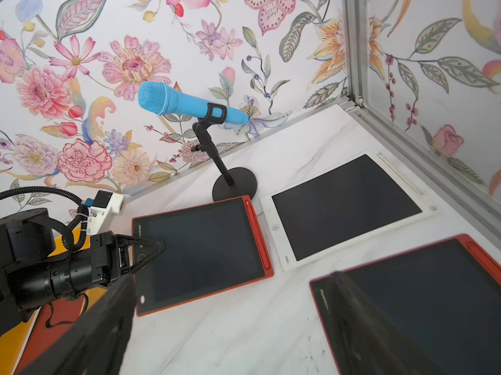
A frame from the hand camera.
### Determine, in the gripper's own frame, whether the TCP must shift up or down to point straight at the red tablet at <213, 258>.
Shift down.

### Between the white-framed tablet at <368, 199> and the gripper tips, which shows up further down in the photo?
The gripper tips are further down in the photo.

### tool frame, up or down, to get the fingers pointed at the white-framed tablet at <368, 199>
Shift down.

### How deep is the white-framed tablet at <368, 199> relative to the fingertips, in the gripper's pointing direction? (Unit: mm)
I'd say 276 mm.

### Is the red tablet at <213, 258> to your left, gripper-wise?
yep

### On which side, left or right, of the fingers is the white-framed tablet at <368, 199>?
My answer: right.

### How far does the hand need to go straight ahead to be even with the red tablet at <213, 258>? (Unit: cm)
Approx. 23.0 cm.

